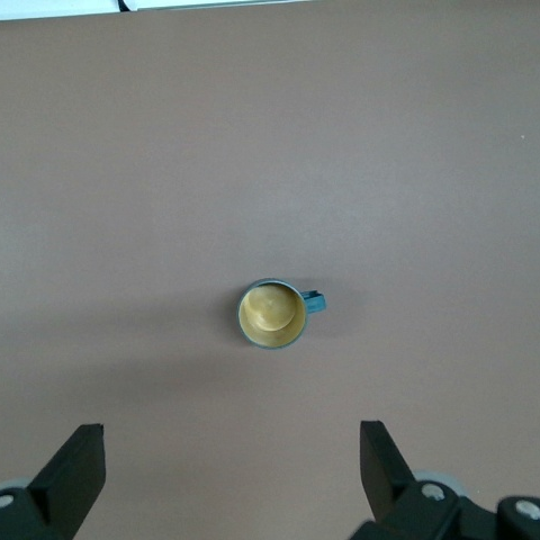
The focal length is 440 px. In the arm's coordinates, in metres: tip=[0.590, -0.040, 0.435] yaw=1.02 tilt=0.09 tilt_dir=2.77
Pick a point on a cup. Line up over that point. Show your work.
Cup: at (275, 309)
Going straight down, the gripper lands at: (255, 306)
Gap right in the picture ≈ 0.026 m
Gap up in the picture ≈ -0.006 m
Picture right, in the arm's axes = (cos(yaw), sin(yaw)) = (cos(1.02), sin(1.02)) = (0.523, 0.852)
Picture up, in the arm's axes = (-sin(yaw), cos(yaw)) = (-0.852, 0.523)
Move = gap right × picture right + gap up × picture up = 0.026 × (0.523, 0.852) + (-0.006) × (-0.852, 0.523) = (0.019, 0.019) m
New position = tip + move = (0.590, -0.040) + (0.019, 0.019) = (0.609, -0.021) m
Length of the move = √(0.019² + 0.019²) = 0.027 m
Lined up before the move (within 0.02 m)? 0.027 ≥ 0.02, so no
